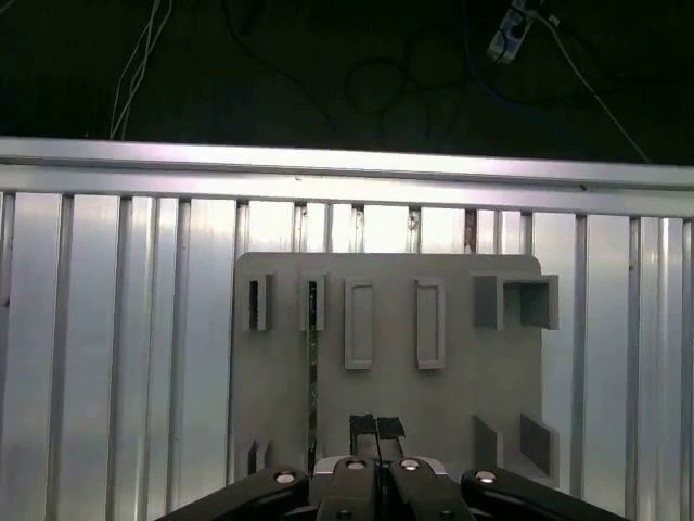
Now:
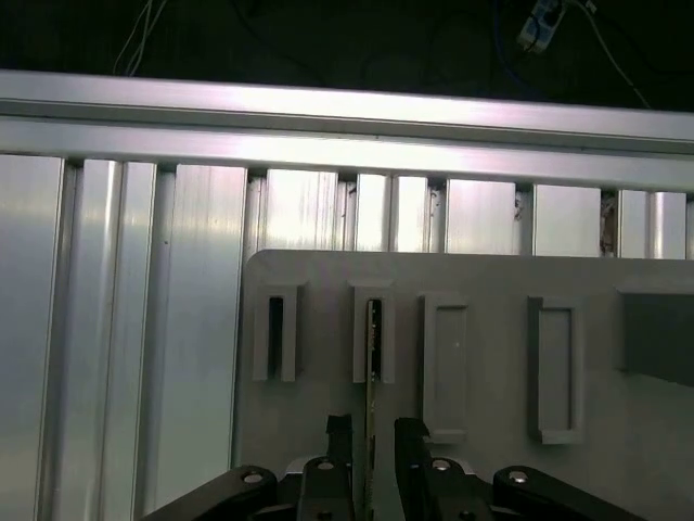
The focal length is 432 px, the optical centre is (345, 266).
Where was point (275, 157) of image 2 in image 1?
[254, 193]
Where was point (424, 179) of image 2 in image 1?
[350, 205]
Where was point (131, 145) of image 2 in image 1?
[162, 187]
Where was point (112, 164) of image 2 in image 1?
[150, 199]
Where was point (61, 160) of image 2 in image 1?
[118, 197]
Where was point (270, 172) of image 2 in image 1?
[251, 202]
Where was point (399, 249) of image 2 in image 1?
[334, 250]
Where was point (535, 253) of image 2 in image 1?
[421, 251]
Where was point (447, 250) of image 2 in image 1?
[365, 249]
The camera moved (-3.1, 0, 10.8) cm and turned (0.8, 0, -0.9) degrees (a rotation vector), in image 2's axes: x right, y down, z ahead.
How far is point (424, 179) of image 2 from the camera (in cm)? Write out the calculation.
Same point in image 1: (350, 205)
Lens distortion: small
Corrected for the turn = (350, 205) rotated by (-0.8, 0, 0.9) degrees = (351, 211)
Shift in x = 351 - 424 = -73 px
Pixels from centre = 351 - 345 = 6 px
Depth = (focal length * move right - pixels from centre * move ahead) / shift = (432 * (-3.1) - 6 * 10.8) / (-73) = (-1339.2 - 64.8) / (-73) = -1404 / (-73) = 19.2 cm
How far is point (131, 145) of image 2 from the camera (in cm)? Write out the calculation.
Same point in image 1: (162, 187)
Lens distortion: small
Corrected for the turn = (162, 187) rotated by (-0.8, 0, 0.9) degrees = (164, 190)
Shift in y = 190 - 145 = 45 px
Pixels from centre = 190 - 266 = -76 px
Depth = (focal length * move down - pixels from centre * move ahead) / shift = (432 * 0 - (-76) * 10.8) / 45 = (0 - (-820.8)) / 45 = 820.8 / 45 = 18.2 cm
